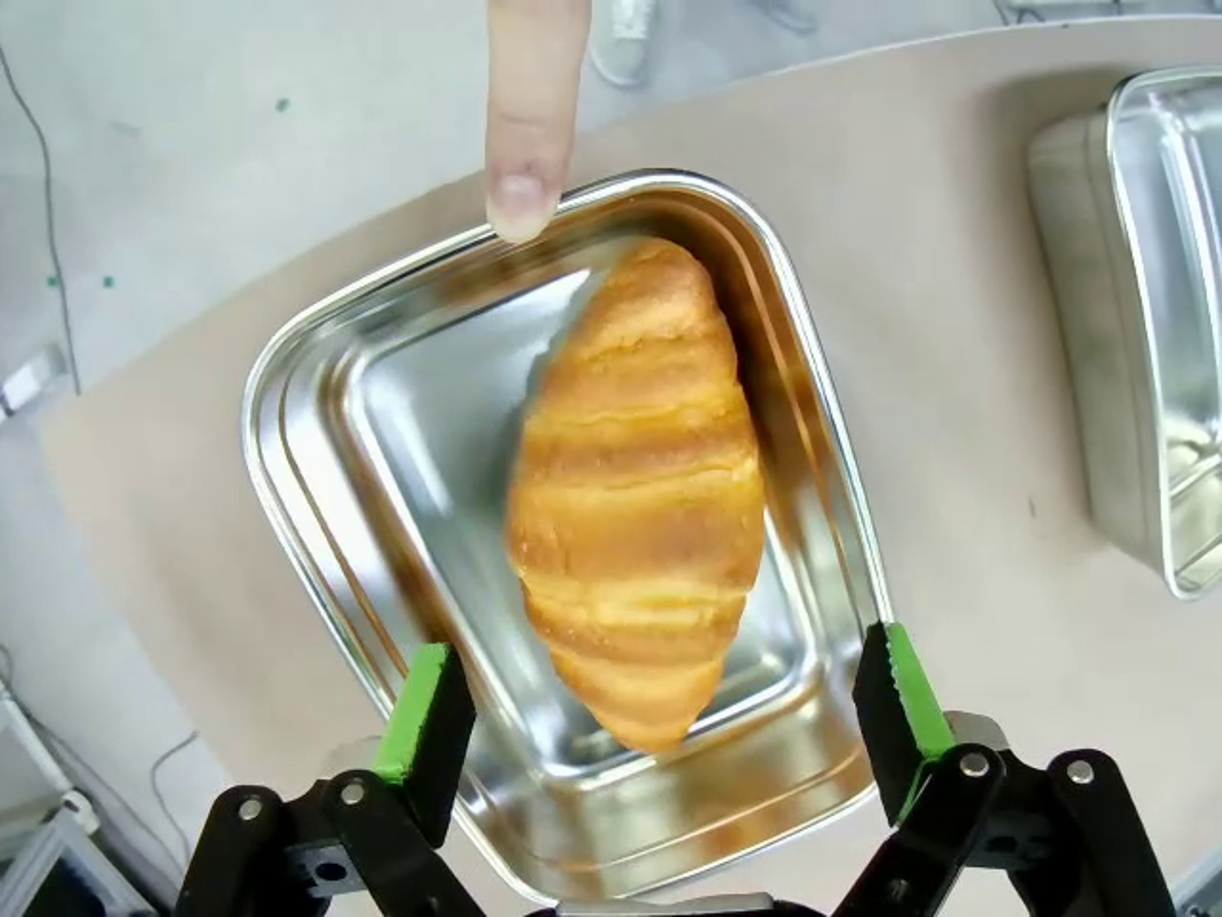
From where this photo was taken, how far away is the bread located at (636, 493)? It's roughly 16cm from the lens.
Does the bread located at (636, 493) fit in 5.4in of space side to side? yes
